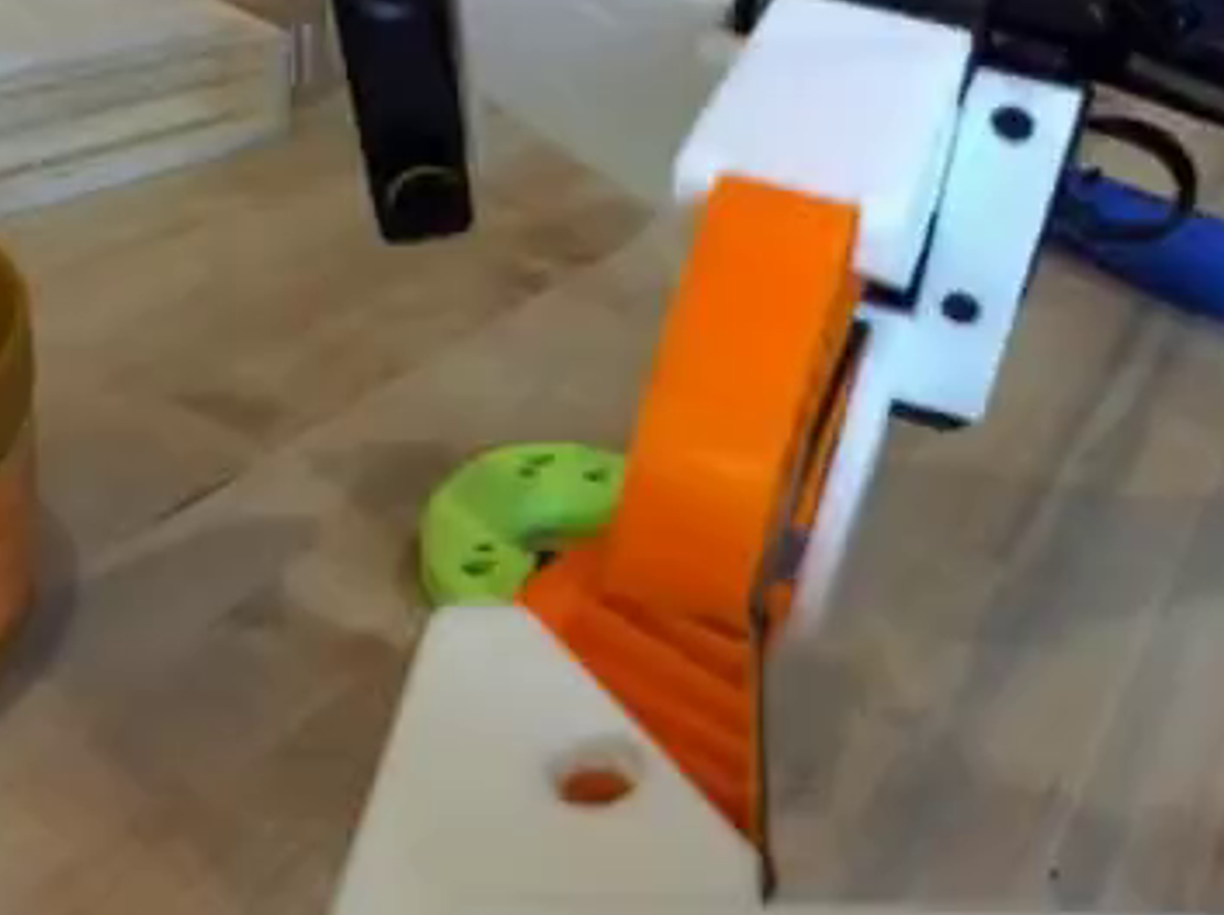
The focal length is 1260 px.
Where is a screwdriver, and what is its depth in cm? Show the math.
Pixel: (1215, 268)
Opposite edges: (1179, 307), (1213, 216)
Size in pixels = sqrt((1213 - 1179)**2 + (307 - 216)**2) = 97 px
Real size ~ 4.9 cm
Depth = focal length * real size / size in pixels = 1260 * 4.9 / 97 = 63.6 cm
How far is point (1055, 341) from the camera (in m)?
0.606
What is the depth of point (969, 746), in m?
0.385
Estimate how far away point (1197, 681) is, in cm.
43.1
